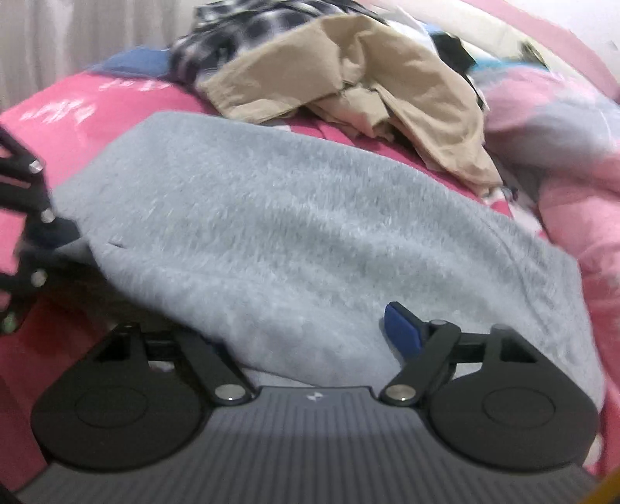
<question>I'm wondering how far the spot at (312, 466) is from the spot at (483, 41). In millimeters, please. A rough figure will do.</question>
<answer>roughly 1342 mm</answer>
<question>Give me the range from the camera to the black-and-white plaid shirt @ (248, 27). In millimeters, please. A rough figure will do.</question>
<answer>roughly 323 mm</answer>
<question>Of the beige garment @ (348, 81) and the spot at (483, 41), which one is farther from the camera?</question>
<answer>the spot at (483, 41)</answer>
